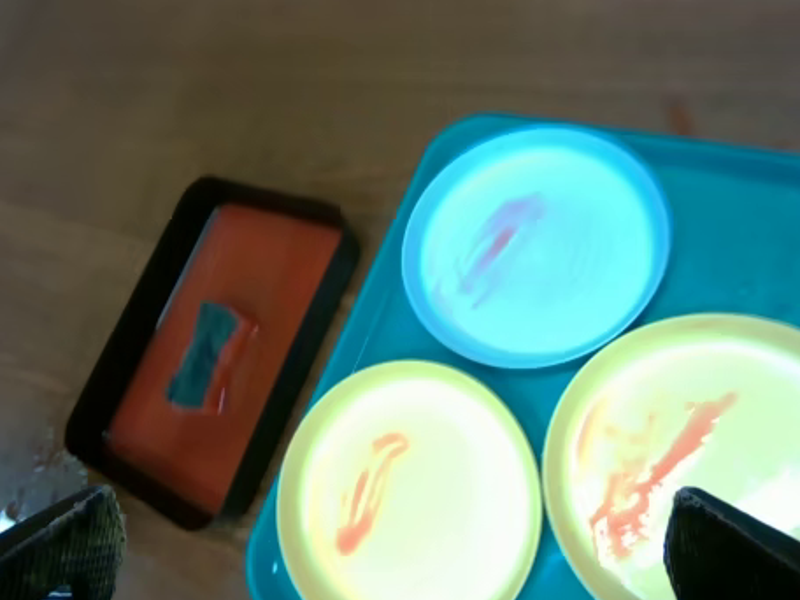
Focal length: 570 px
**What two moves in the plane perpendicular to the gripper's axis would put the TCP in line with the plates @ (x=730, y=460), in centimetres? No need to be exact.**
right by 19, down by 14

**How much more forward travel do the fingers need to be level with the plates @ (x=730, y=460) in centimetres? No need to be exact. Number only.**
19

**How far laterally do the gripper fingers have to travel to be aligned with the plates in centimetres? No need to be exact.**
right by 19

